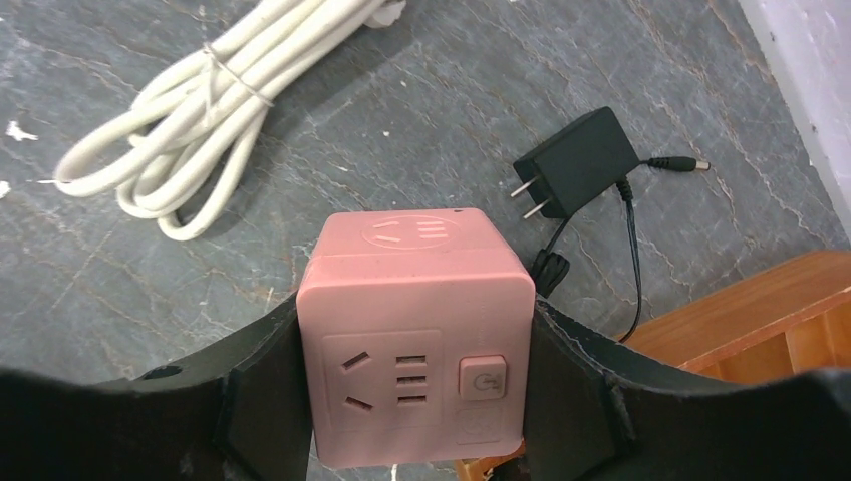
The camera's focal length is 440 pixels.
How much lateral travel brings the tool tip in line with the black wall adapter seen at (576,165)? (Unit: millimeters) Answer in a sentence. The side offset from the fingertips to the black wall adapter seen at (576,165) works out to 75 mm to the right.
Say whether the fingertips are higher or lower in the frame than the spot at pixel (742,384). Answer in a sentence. The fingertips are higher in the frame.
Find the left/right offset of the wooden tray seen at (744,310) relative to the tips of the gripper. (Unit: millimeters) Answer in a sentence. Laterally, the wooden tray seen at (744,310) lies away from the gripper tips by 173 mm to the right.
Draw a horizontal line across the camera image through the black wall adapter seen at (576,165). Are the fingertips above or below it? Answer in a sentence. The fingertips appear below the black wall adapter seen at (576,165) in the camera image.
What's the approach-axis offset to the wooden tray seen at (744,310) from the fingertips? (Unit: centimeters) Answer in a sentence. The forward distance from the fingertips along the gripper's pointing direction to the wooden tray seen at (744,310) is 3.5 cm.
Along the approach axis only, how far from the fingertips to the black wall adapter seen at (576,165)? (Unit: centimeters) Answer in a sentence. The forward distance from the fingertips along the gripper's pointing direction to the black wall adapter seen at (576,165) is 7.7 cm.
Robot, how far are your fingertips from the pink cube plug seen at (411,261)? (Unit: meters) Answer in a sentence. From the fingertips, the distance to the pink cube plug seen at (411,261) comes to 0.039 m.
